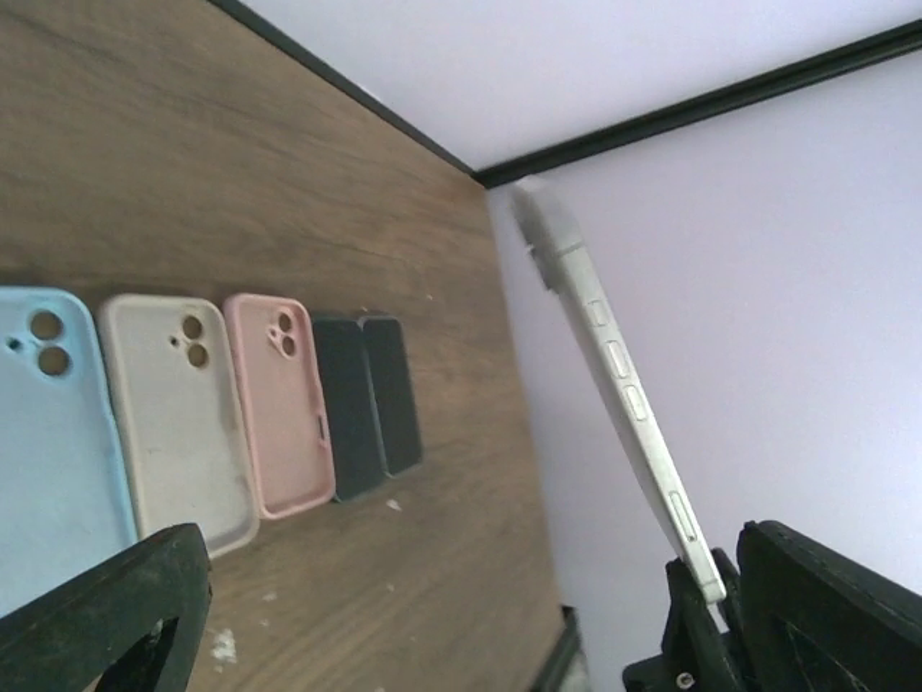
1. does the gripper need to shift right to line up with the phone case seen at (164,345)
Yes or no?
No.
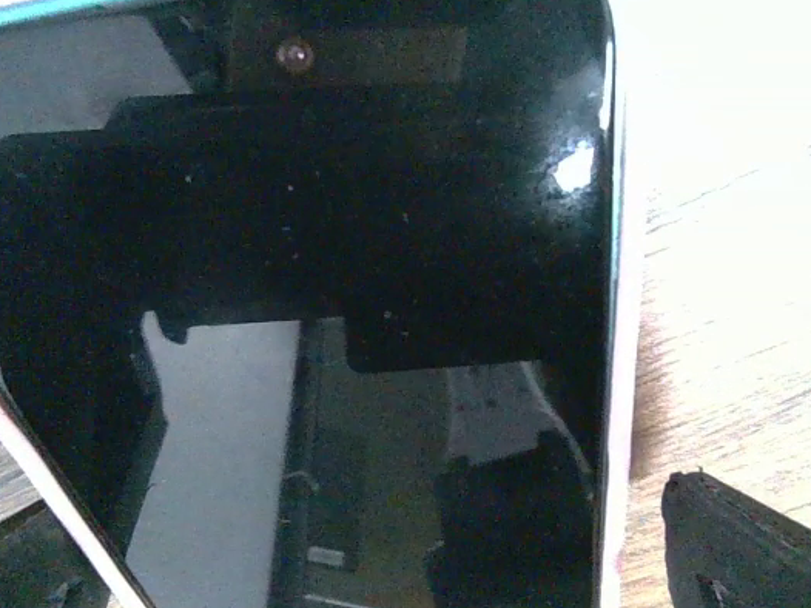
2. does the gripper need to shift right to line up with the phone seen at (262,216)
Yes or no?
No.
